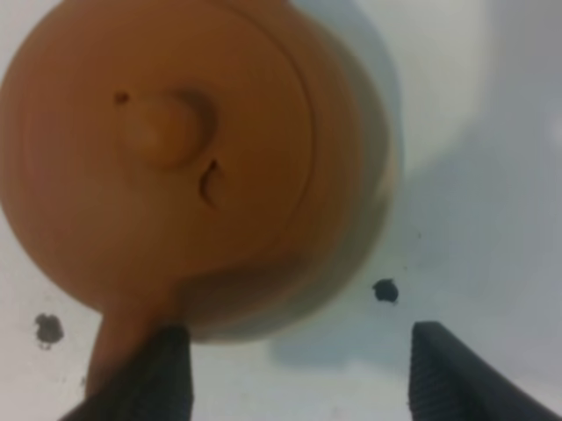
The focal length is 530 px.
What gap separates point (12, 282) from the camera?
0.176m

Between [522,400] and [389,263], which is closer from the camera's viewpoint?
[522,400]

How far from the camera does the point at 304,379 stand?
0.177 meters

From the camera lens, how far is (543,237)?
0.576 ft

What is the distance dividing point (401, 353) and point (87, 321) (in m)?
0.104

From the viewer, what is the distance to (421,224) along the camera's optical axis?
176 mm

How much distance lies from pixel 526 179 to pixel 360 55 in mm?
67

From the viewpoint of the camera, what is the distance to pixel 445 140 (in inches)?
6.93

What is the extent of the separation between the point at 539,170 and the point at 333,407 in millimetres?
102

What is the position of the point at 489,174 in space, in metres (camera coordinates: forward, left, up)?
(0.176, -0.067, 0.012)

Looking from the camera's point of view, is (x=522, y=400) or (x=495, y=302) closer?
(x=522, y=400)

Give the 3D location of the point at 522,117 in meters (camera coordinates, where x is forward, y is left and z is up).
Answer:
(0.176, -0.078, 0.031)

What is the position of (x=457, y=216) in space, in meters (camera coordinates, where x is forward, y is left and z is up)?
(0.176, -0.057, -0.001)

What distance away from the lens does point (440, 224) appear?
176 mm

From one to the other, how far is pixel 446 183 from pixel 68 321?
5.18 inches

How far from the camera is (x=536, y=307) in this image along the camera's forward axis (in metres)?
0.176

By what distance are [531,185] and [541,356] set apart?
0.056m

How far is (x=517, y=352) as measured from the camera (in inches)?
6.94

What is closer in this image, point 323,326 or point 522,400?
point 522,400

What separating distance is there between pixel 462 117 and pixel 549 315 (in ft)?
0.231

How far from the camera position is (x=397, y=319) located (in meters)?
0.176
